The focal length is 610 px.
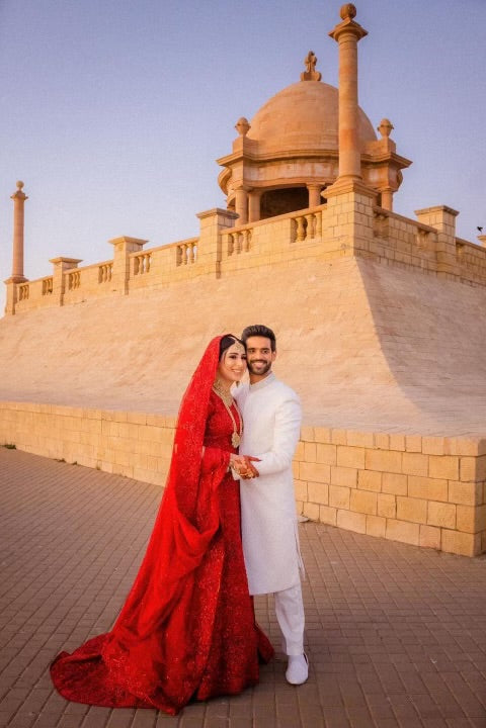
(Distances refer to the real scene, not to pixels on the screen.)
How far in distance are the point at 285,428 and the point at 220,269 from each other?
13.3m

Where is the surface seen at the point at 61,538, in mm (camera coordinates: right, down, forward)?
(-1813, 1743, 6070)

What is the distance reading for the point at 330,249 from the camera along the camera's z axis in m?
13.2

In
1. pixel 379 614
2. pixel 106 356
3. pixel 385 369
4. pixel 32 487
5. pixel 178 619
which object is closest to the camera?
pixel 178 619

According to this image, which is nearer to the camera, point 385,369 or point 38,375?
point 385,369

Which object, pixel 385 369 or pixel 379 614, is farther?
pixel 385 369

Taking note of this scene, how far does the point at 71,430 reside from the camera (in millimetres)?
10633

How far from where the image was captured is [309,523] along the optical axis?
21.1ft

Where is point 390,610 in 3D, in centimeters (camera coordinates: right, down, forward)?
(102, 170, 420)

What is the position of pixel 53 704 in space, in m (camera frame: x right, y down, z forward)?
(-0.94, 1.69, 3.02)

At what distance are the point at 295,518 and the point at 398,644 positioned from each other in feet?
3.82

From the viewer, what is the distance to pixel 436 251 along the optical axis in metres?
15.2

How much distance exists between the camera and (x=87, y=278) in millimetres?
21188

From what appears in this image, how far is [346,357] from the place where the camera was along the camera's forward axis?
35.8 feet

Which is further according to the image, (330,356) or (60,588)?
(330,356)

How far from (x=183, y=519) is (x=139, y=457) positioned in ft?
20.4

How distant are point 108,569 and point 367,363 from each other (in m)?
6.51

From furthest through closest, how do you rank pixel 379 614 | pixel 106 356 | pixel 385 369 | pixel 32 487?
pixel 106 356
pixel 385 369
pixel 32 487
pixel 379 614

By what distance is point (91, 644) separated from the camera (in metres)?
3.41

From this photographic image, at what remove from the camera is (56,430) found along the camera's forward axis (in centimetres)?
1101

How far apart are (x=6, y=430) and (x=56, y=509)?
585cm

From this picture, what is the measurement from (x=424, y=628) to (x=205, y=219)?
13.7 m

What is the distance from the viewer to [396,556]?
5301mm
